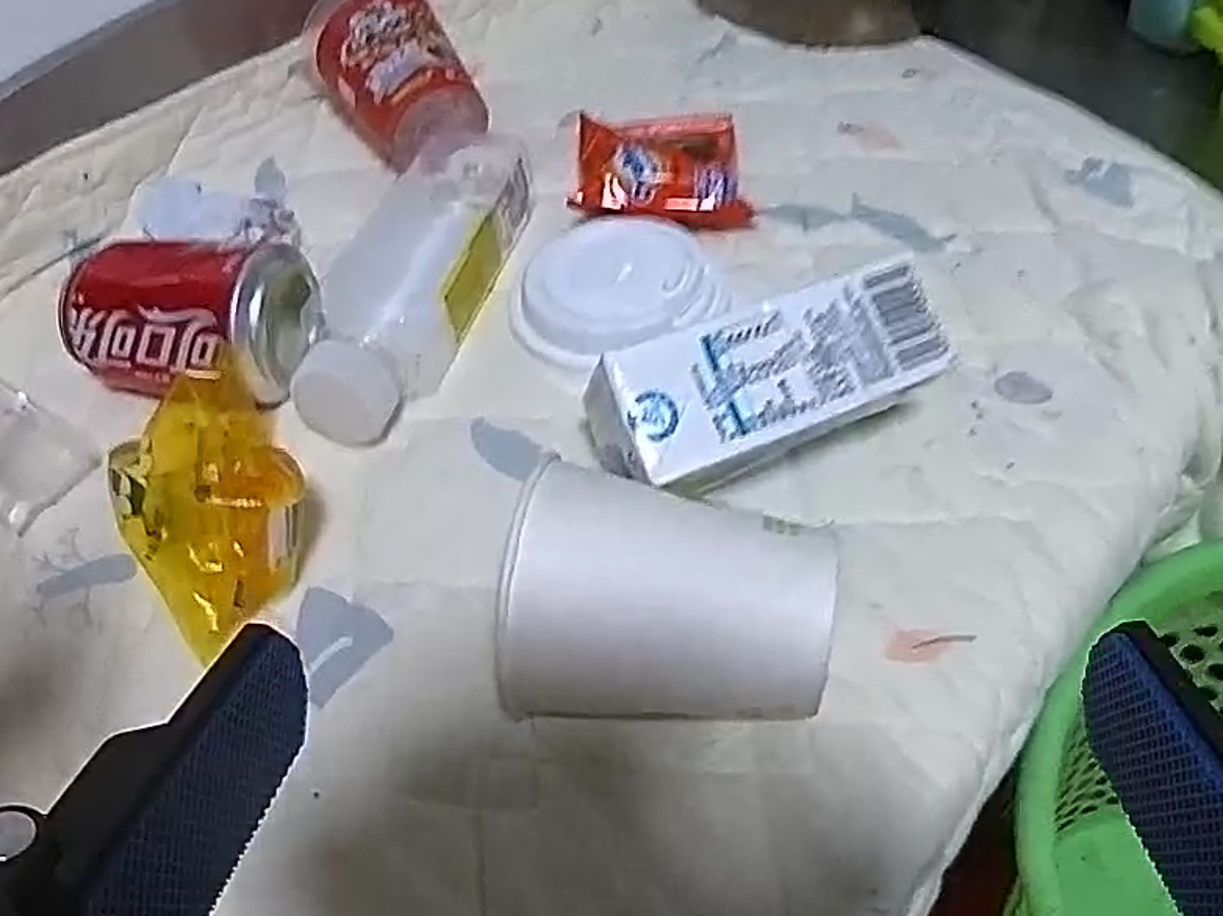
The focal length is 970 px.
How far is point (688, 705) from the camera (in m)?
0.24
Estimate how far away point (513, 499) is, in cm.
33.2
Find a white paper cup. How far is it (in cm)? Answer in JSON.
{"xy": [668, 596], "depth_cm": 23.4}
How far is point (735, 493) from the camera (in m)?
0.33
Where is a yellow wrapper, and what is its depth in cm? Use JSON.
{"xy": [213, 504], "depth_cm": 27.9}
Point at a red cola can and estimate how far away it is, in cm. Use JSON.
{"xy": [190, 316], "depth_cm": 33.7}
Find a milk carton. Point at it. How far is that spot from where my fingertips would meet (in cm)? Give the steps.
Where the fingertips would meet: at (691, 628), depth ≈ 12.9 cm
Milk carton: at (765, 374), depth ≈ 28.3 cm
Ahead = object depth - fingertip depth = 28.3 - 12.9 = 15.4 cm
Right of the fingertips ≈ 2.3 cm
Down from the fingertips ≈ -3.3 cm
Distance = √(ahead² + right² + down²) = √(15.4² + 2.3² + (-3.3)²) = 15.9 cm
